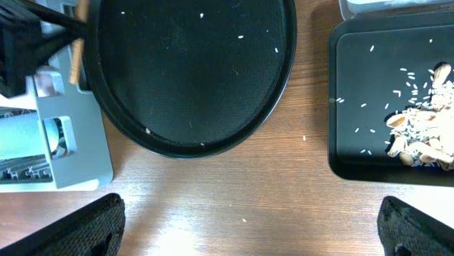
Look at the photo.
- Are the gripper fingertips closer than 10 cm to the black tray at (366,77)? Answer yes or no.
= no
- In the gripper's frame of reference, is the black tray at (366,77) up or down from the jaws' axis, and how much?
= 3.1 cm down
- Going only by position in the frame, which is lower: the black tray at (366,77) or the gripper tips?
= the gripper tips
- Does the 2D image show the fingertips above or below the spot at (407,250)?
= above
